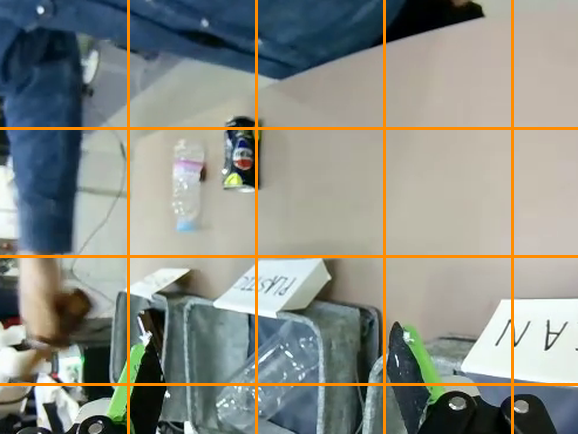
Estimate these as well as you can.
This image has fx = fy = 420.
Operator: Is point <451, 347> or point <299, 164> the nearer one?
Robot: point <451, 347>
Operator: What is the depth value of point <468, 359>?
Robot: 0.302 metres
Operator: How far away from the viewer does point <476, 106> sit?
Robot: 0.411 metres
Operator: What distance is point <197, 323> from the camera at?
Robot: 0.623 metres
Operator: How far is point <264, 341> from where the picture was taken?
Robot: 0.611 metres
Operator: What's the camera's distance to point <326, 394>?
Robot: 0.404 metres
